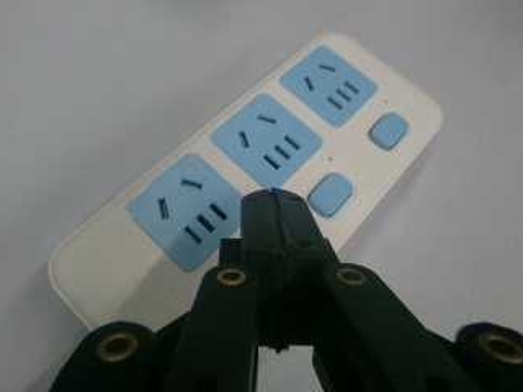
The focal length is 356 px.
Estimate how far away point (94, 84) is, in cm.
18.2
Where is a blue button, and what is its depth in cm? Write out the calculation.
Pixel: (329, 193)
Endpoints: (319, 182), (342, 205)
Apparent span = sqrt((342 - 319)^2 + (205 - 182)^2) = 33 px
Real span ≈ 1.2 cm
Distance = focal length * real span / apparent span = 356 * 1.2 / 33 = 12.9 cm
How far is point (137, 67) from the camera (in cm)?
18.8
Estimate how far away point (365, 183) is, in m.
0.141
